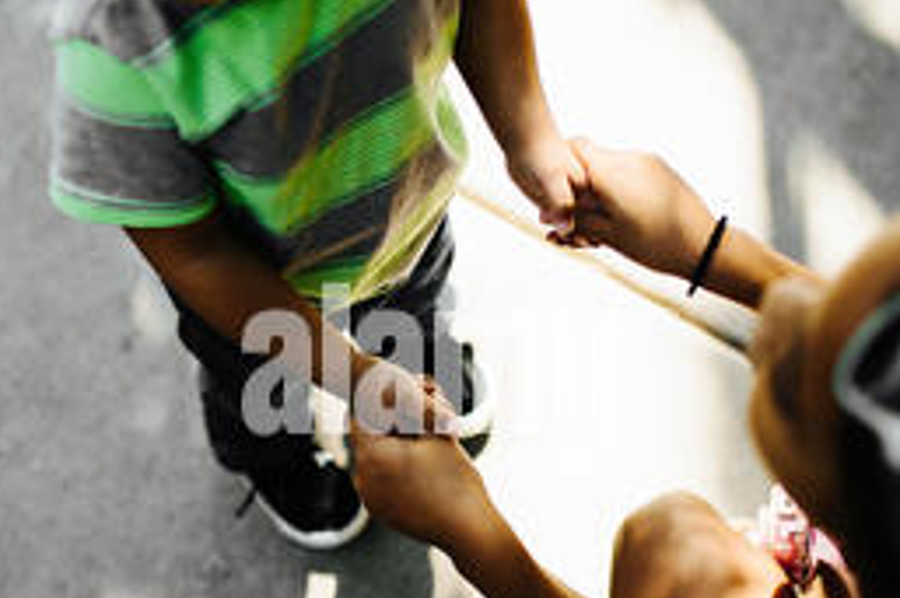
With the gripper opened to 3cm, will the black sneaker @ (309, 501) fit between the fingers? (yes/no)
no
